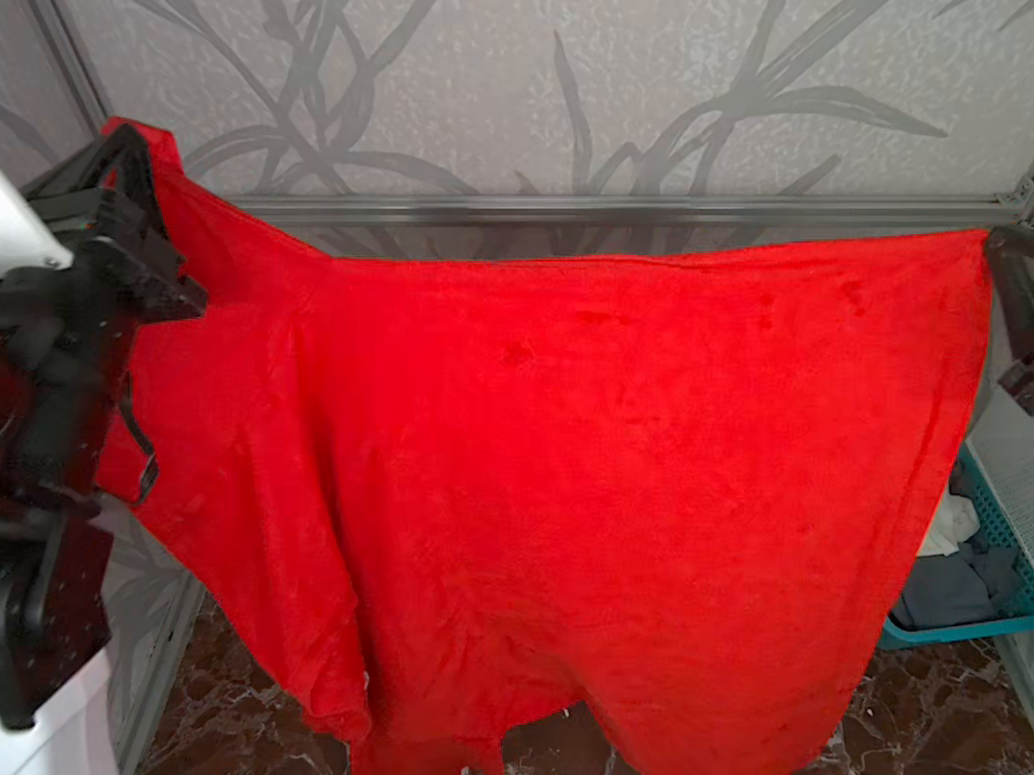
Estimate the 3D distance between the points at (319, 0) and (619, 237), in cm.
46.8
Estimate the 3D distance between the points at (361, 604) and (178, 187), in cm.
30.3
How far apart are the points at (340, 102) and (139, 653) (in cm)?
79.3
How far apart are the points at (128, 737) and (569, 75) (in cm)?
101.7
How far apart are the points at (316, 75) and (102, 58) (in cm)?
24.4
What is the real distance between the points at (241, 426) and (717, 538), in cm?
31.7
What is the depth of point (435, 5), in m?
0.81
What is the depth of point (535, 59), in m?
0.85
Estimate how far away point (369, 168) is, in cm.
94.6
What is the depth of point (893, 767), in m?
0.86
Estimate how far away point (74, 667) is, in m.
0.31
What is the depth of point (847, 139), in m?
0.93
